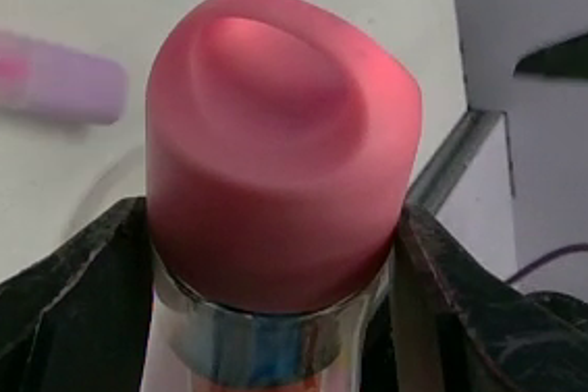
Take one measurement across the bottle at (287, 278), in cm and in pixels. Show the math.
Physical span ≈ 4.1 cm
Edges: (154, 249), (375, 298)
Apparent span = √((375 − 154)² + (298 − 249)²) = 226 px
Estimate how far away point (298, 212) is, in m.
0.123
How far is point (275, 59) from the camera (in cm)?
13.1
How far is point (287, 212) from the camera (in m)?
0.123
